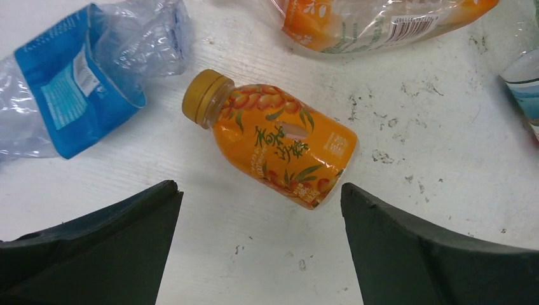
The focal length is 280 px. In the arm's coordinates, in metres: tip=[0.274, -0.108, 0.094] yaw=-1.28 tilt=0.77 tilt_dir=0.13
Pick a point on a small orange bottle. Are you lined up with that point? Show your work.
Small orange bottle: at (285, 144)
Spot straight below the gripper: (247, 163)
Gap right in the picture ≈ 0.016 m
Gap up in the picture ≈ 0.022 m
Picture right, in the arm's axes = (cos(yaw), sin(yaw)) = (cos(-1.28), sin(-1.28)) = (0.287, -0.958)
Picture up, in the arm's axes = (-sin(yaw), cos(yaw)) = (0.958, 0.287)
Move = gap right × picture right + gap up × picture up = 0.016 × (0.287, -0.958) + 0.022 × (0.958, 0.287) = (0.026, -0.009) m
New position = tip + move = (0.274, -0.108) + (0.026, -0.009) = (0.300, -0.117) m
Distance to move = √(0.026² + (-0.009)²) = 0.028 m
Lined up (within 0.02 m)? 0.028 ≥ 0.02, so no
